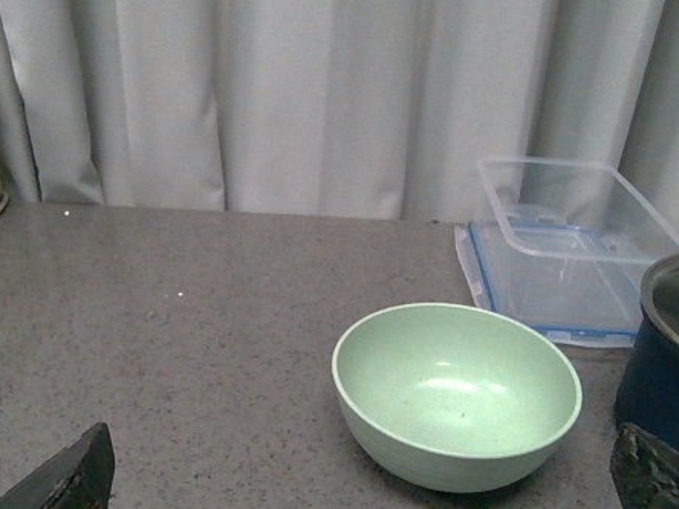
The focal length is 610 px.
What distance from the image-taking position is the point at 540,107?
64.6cm

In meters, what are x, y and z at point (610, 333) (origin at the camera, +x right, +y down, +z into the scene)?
(0.205, 0.061, 0.469)

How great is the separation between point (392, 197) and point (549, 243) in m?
0.165

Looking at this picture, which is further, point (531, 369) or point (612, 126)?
point (612, 126)

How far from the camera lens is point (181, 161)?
64.7 centimetres

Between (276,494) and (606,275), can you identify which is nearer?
(276,494)

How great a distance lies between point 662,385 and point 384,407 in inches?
6.13

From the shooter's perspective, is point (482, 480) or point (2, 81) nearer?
point (482, 480)

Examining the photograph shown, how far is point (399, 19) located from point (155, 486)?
0.455 meters

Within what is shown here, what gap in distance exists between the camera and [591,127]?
2.086 ft

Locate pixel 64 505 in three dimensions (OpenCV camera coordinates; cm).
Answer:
(-3.7, 3.4, 7.7)

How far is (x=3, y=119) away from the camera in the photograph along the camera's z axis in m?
0.636

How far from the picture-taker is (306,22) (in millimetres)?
577

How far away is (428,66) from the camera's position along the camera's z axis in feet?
2.001

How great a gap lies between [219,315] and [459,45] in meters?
0.340

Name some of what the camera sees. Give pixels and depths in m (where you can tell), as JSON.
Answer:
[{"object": "green bowl", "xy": [456, 395], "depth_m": 0.393}, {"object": "table", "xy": [208, 387], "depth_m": 0.404}, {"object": "clear plastic container", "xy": [568, 242]}]

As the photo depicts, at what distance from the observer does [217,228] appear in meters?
0.633

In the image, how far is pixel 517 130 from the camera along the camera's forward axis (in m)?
0.627
